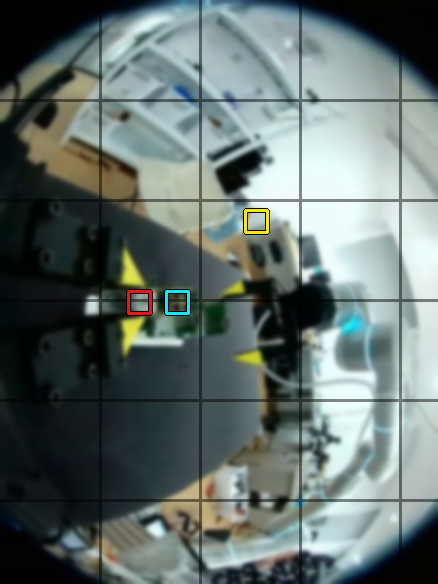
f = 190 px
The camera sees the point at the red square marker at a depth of 0.10 m.
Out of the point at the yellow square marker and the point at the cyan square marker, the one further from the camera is the point at the yellow square marker.
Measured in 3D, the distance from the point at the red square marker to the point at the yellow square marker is 2.97 m.
